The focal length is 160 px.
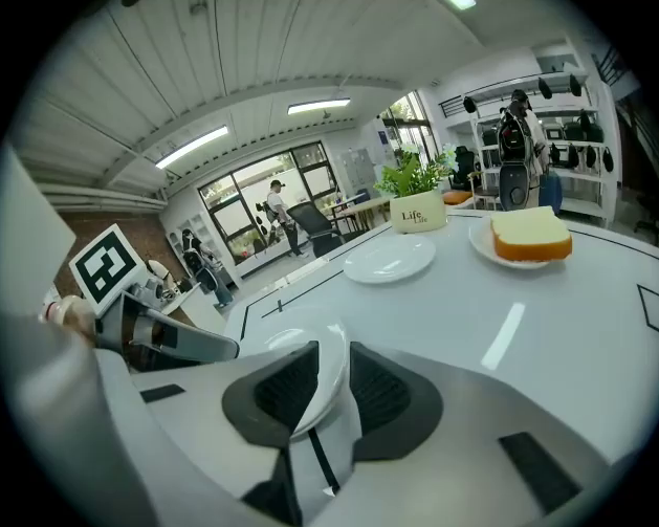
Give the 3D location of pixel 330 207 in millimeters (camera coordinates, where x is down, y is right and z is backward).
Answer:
(-1018, 17, -2802)

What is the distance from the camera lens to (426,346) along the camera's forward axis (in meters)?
0.109

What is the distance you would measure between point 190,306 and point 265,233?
10.243 ft

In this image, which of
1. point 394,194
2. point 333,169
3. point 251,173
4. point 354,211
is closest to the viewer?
point 394,194

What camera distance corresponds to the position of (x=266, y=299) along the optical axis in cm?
31.2

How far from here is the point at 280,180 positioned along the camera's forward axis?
3815 mm

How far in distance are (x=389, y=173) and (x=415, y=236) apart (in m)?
0.167

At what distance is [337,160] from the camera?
3733 mm

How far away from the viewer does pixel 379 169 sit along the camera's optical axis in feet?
13.170

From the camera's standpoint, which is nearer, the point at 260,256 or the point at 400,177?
the point at 400,177

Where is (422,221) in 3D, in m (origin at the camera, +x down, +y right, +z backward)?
(-0.085, 0.188, -0.285)

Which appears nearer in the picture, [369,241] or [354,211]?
[369,241]

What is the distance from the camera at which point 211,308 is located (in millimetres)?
1489

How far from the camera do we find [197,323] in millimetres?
1159

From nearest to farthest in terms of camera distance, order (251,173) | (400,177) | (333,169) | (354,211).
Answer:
(400,177) → (354,211) → (251,173) → (333,169)

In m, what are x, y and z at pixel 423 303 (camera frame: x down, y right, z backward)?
(0.042, 0.100, -0.150)

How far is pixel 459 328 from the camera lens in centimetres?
10.7

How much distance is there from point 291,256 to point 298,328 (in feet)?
13.379

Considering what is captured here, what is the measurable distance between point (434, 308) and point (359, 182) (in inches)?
174.68

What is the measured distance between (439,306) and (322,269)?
0.235m

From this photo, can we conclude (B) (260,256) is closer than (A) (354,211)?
No

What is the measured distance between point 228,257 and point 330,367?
4.235 metres

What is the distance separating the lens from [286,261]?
3.926 metres
